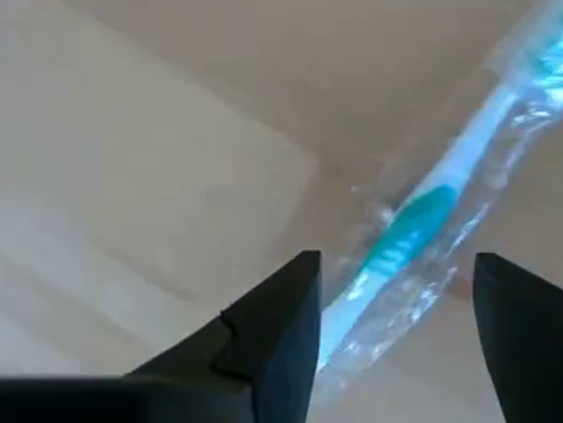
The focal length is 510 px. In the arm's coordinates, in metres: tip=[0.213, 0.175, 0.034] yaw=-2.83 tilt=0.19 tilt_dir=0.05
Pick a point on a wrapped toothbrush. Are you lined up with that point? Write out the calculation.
Wrapped toothbrush: at (485, 143)
Spot straight below the gripper: (417, 205)
Offset right in the picture: about 0.018 m
Offset up in the picture: about 0.019 m
Picture right, in the arm's axes = (cos(yaw), sin(yaw)) = (cos(-2.83), sin(-2.83)) = (-0.952, -0.307)
Picture up, in the arm's axes = (-sin(yaw), cos(yaw)) = (0.307, -0.952)
Move = offset right * picture right + offset up * picture up = 0.018 * (-0.952, -0.307) + 0.019 * (0.307, -0.952) = (-0.011, -0.024) m
New position = tip + move = (0.213, 0.175) + (-0.011, -0.024) = (0.202, 0.151) m
Length of the move = sqrt((-0.011)^2 + (-0.024)^2) = 0.026 m
Lined up (within 0.02 m)? 0.026 >= 0.02, so no
